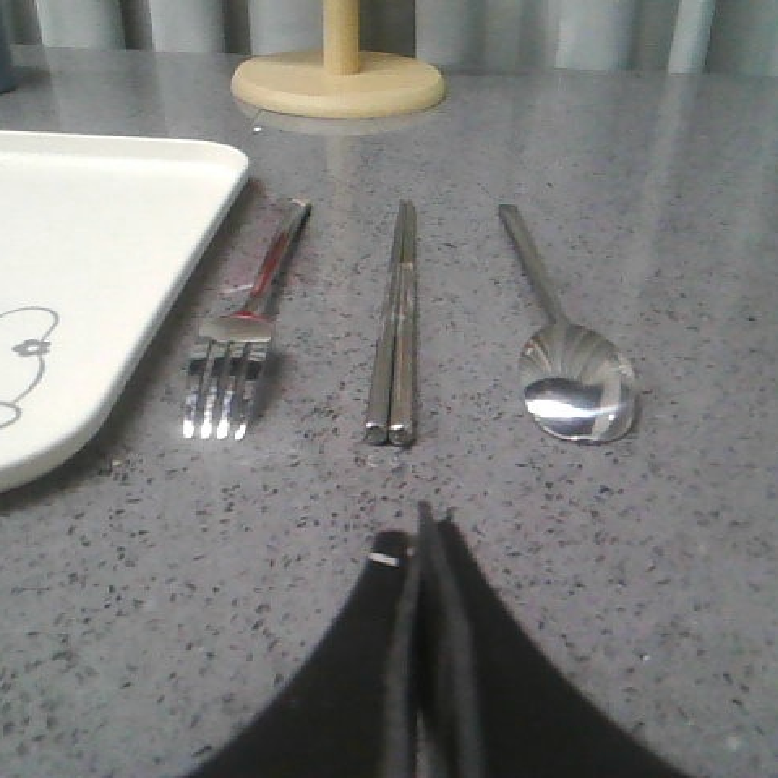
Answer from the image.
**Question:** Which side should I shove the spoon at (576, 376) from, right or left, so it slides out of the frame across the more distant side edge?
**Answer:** Right

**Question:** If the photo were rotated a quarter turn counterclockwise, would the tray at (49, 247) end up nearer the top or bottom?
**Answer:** Bottom

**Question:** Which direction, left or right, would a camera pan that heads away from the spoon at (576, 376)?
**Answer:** Left

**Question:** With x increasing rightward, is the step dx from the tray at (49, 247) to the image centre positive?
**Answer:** Yes

